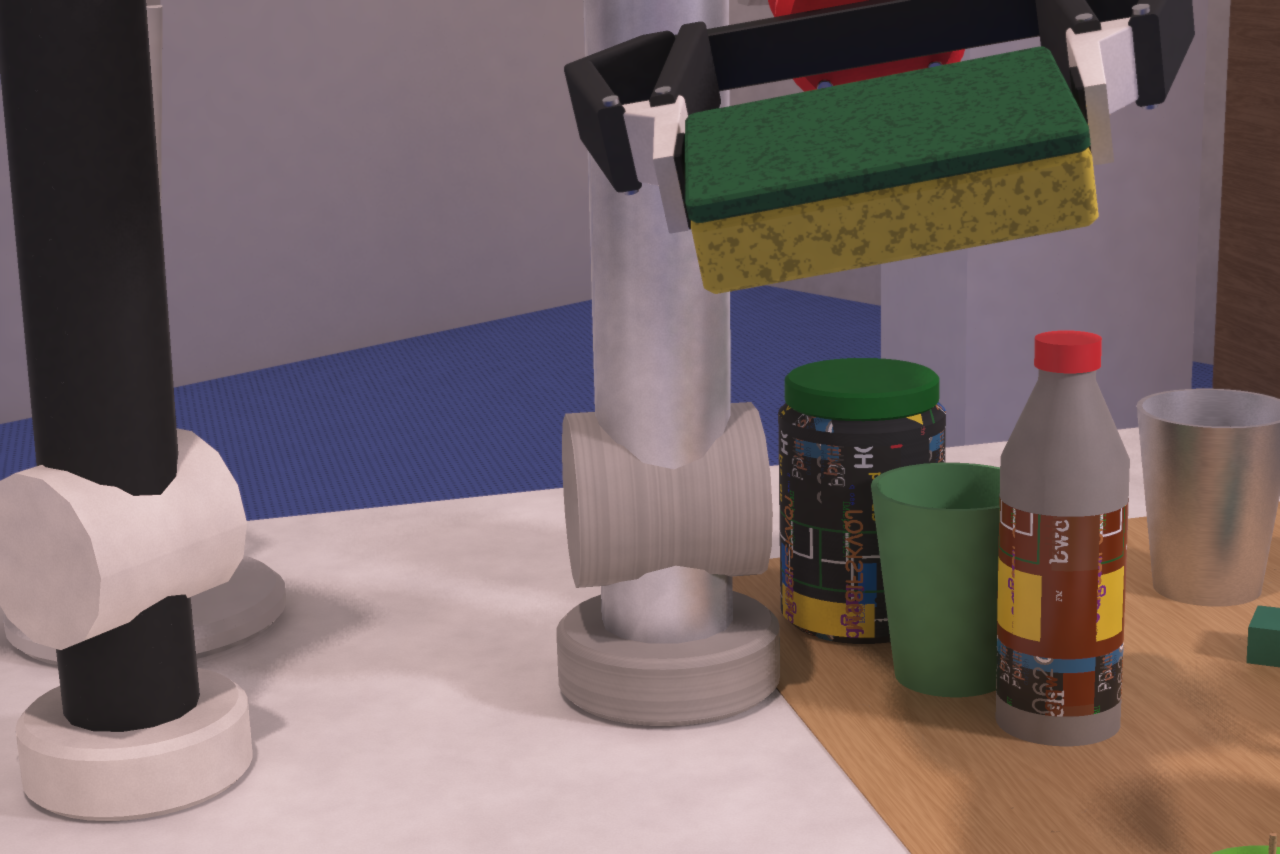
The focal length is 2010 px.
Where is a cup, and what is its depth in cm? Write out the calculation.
Position in the image: (1210, 491)
Edge pixels: (1208, 389), (1208, 605)
Span in the image = 605 - 389 = 216 px
True span ≈ 12.6 cm
Distance from the camera = focal length · true span / span in the image = 2010 · 12.6 / 216 = 117.2 cm
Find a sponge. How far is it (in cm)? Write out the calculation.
Position in the image: (887, 170)
Edge pixels: (686, 205), (1089, 131)
Span in the image = √((1089 - 686)² + (205 - 131)²) = 410 px
True span ≈ 9.7 cm
Distance from the camera = focal length · true span / span in the image = 2010 · 9.7 / 410 = 47.6 cm
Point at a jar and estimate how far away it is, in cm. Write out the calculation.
Position in the image: (834, 478)
Edge pixels: (862, 358), (862, 643)
Span in the image = 643 - 358 = 285 px
True span ≈ 15.4 cm
Distance from the camera = focal length · true span / span in the image = 2010 · 15.4 / 285 = 108.6 cm
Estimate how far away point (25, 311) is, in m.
0.868
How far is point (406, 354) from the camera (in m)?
4.548
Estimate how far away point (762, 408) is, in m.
4.000
